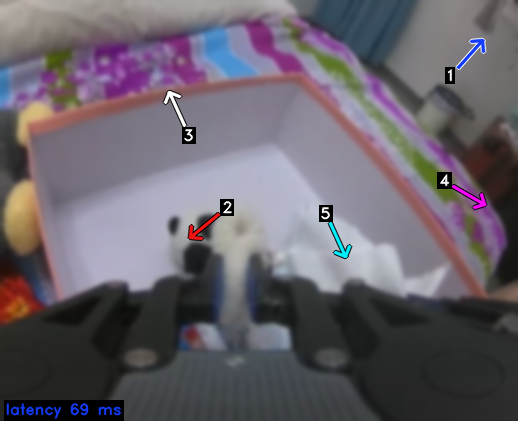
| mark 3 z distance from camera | 279 mm |
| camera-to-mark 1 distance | 1437 mm |
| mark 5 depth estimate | 241 mm |
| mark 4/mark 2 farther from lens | mark 4 |
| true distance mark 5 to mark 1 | 2087 mm |
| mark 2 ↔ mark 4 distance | 604 mm |
